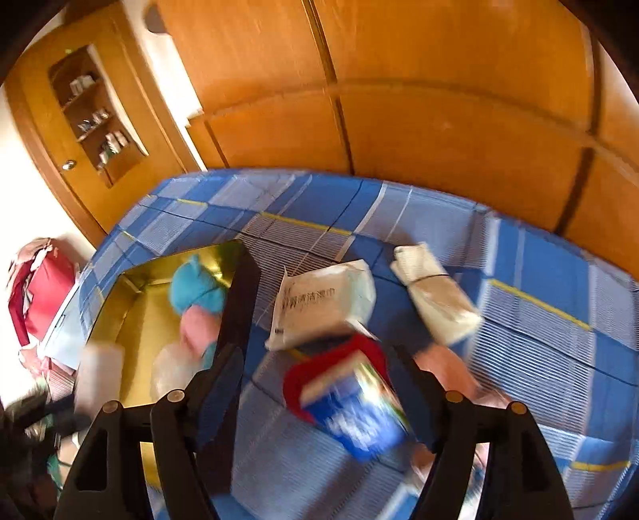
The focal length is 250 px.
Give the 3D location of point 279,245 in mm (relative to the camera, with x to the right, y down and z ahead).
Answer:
(-46, -45, 322)

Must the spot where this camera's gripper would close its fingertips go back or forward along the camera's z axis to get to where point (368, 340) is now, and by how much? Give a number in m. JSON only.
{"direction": "forward", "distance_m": 0.060}

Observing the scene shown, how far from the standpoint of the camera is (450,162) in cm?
28.7

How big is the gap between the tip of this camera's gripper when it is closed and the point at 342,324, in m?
0.08

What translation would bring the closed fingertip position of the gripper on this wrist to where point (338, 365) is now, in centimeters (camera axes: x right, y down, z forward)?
(1.6, 2.2, 3.1)

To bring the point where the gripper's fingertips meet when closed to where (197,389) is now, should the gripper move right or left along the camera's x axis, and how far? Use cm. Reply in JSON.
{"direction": "left", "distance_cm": 4.3}

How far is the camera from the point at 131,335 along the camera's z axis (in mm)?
300

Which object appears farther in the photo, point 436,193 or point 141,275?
point 141,275

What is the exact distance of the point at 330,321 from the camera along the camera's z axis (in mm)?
209

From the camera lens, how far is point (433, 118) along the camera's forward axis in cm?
25.0

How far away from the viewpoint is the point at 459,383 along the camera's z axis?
0.447 feet

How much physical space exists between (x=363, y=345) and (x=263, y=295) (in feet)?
0.46

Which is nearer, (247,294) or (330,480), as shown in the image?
(330,480)

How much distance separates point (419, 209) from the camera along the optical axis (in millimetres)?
298

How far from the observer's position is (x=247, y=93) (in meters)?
0.37

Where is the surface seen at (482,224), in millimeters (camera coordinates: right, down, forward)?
(210, -70, 251)

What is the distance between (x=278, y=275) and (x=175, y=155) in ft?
6.03

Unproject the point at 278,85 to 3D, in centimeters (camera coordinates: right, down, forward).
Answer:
(-6.4, -34.0, 33.0)

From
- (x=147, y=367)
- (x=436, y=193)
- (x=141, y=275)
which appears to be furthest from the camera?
(x=141, y=275)

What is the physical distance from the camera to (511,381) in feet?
0.50

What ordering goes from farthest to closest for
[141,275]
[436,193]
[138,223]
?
[138,223], [141,275], [436,193]

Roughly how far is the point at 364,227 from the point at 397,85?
8.27 inches

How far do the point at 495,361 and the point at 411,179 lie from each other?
0.30 meters

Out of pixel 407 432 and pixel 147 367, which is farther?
pixel 147 367

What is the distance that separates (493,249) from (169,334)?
0.42 meters

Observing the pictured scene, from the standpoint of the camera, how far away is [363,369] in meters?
0.14

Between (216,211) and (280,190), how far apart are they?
0.14 m
